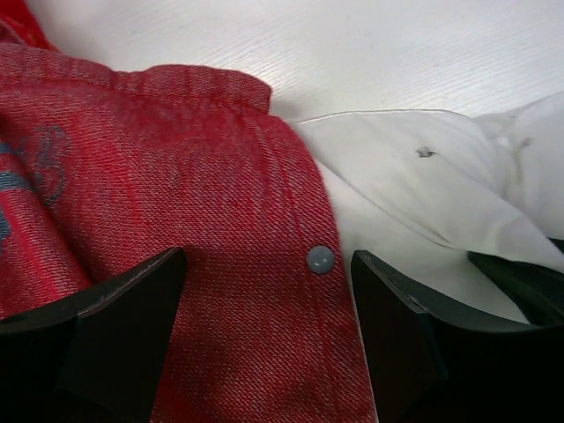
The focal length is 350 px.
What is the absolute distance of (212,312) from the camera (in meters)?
0.150

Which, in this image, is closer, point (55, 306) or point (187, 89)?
point (55, 306)

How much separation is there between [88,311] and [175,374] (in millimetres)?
81

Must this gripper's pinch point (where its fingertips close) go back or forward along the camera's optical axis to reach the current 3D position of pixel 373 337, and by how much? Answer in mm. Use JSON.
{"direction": "back", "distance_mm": 36}

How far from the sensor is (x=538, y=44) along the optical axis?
9.75 inches

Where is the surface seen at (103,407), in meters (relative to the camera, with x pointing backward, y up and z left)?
(-0.084, -0.047, 0.043)

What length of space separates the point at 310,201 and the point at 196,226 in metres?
0.051

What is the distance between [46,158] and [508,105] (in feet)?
1.009

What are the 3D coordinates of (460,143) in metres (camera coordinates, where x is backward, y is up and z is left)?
(-0.163, 0.035, -0.087)

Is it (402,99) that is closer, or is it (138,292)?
(138,292)

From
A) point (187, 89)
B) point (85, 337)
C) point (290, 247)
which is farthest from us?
point (187, 89)

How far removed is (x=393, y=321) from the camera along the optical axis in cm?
9.3

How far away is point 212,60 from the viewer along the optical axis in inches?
11.23

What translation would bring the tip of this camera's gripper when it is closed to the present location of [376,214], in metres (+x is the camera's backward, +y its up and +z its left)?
(-0.003, 0.018, -0.049)

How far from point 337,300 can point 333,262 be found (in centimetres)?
1.6

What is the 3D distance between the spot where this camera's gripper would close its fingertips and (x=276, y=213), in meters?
0.019

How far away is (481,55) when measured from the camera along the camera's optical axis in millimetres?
255

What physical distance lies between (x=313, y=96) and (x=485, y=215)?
0.583 ft

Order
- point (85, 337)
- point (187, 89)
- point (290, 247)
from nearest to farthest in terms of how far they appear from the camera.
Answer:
point (85, 337), point (290, 247), point (187, 89)

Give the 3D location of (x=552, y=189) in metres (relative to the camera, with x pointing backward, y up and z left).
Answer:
(-0.155, 0.012, -0.125)

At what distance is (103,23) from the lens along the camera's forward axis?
0.296 m

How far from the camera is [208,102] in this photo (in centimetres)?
20.7

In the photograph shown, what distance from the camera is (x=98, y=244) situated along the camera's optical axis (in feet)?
0.525

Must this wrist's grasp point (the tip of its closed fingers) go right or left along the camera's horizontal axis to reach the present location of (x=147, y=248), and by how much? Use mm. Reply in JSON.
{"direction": "left", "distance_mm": 53}

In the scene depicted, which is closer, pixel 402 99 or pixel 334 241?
pixel 334 241

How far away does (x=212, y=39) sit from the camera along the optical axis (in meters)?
0.282

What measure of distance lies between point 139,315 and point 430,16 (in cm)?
28.2
